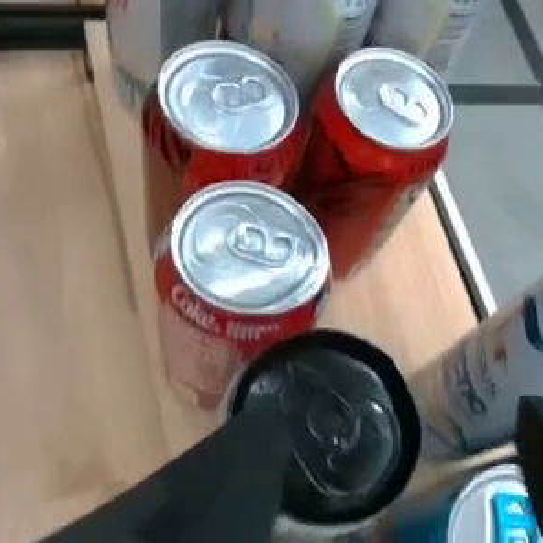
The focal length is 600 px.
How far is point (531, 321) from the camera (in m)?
0.217
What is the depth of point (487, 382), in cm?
24.7
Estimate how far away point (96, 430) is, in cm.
33.0
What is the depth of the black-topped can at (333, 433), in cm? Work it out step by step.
Physical span ~ 5.3 cm
Edge pixels: (290, 339), (373, 517)
Span in pixels = sqrt((373 - 290)**2 + (517 - 339)**2) = 196 px
Distance from the camera = focal length * physical span / span in pixels = 600 * 5.3 / 196 = 16.2 cm
